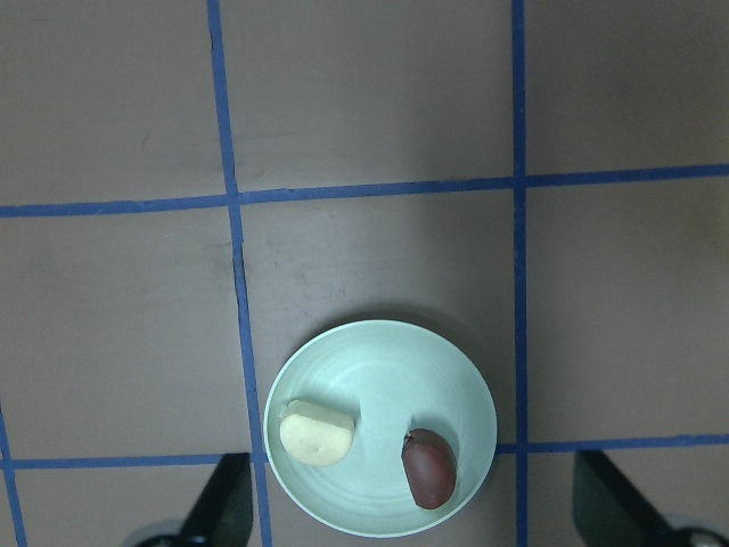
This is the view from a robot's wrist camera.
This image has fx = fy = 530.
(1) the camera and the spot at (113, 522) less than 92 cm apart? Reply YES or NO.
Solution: YES
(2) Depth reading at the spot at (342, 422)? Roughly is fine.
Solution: 45 cm
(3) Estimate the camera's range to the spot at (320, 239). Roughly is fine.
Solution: 45 cm
